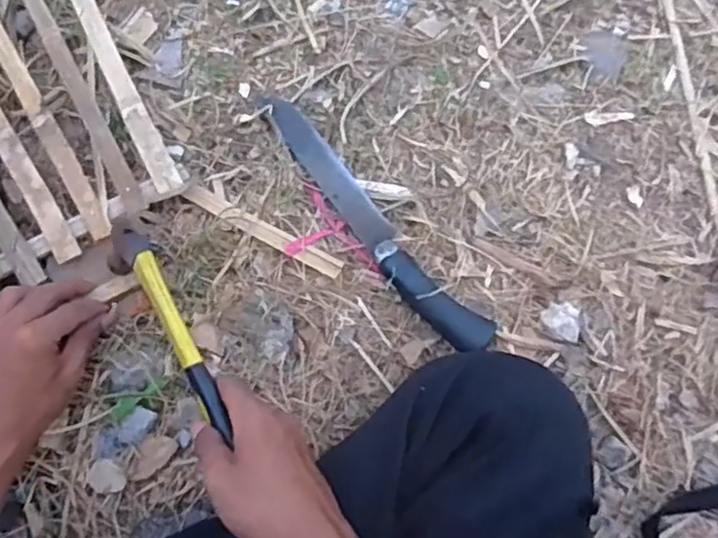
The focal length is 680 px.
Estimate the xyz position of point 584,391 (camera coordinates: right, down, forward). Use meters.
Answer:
(0.178, 0.096, 0.576)

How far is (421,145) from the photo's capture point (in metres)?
0.625

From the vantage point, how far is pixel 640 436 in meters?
0.575

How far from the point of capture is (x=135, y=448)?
0.534 m

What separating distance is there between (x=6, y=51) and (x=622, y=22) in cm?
58.0

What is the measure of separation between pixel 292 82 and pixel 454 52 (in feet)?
0.522

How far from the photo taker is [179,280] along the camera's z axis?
1.858 feet

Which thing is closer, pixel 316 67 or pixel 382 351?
pixel 382 351

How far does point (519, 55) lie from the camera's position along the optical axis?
659 millimetres

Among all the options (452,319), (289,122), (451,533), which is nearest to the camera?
(451,533)

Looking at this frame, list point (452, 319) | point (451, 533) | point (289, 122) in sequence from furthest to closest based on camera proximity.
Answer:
1. point (289, 122)
2. point (452, 319)
3. point (451, 533)

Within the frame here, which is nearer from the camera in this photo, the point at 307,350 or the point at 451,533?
the point at 451,533

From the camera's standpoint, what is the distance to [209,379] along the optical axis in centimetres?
47.5

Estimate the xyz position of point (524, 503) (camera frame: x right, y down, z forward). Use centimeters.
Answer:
(9.4, 13.6, 42.1)

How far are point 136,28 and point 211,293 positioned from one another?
279 mm

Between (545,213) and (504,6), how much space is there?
22.3 centimetres

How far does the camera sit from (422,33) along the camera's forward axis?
66.6cm

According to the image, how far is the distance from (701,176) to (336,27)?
14.22 inches

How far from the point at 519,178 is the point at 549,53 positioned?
0.459 feet

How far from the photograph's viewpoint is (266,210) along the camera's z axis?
1.944 ft

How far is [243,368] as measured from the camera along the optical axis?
0.557 metres

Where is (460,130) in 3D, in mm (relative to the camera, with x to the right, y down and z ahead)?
(91, -128, 630)

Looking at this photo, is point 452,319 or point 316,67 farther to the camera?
point 316,67
